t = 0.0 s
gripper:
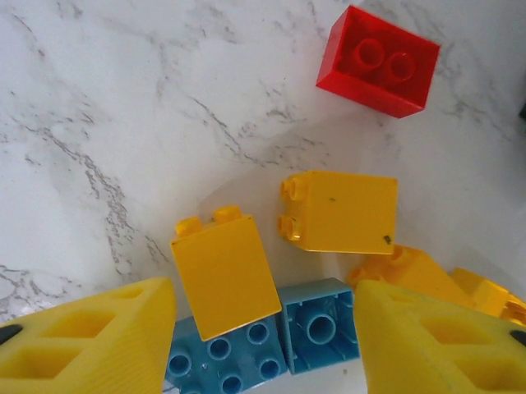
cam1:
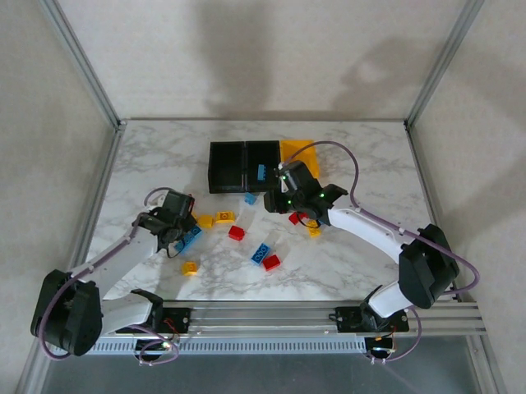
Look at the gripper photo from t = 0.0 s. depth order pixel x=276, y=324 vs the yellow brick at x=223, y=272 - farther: pixel x=276, y=324
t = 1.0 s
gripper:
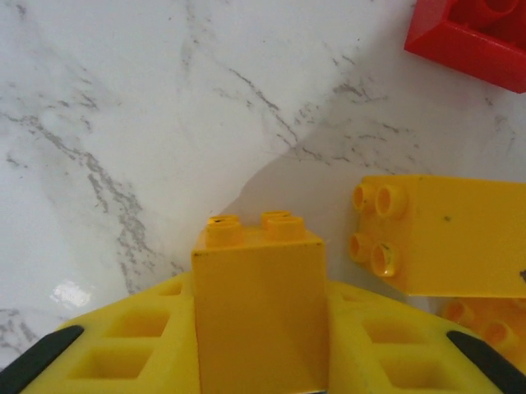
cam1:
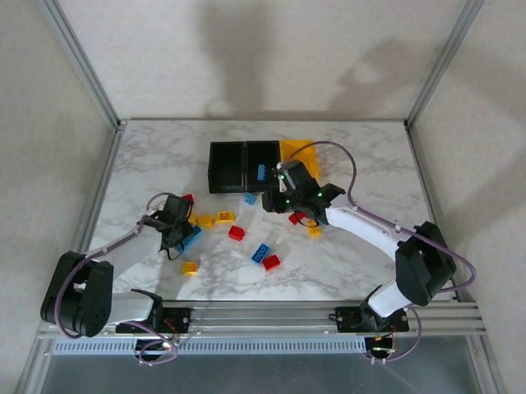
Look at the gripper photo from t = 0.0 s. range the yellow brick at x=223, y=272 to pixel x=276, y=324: 4 centimetres
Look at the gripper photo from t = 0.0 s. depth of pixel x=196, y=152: 15 centimetres
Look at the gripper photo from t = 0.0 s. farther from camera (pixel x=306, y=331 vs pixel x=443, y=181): pixel x=443, y=181
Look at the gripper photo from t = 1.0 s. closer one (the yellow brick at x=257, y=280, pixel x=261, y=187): the yellow brick at x=257, y=280
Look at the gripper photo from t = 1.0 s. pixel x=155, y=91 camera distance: 10 centimetres
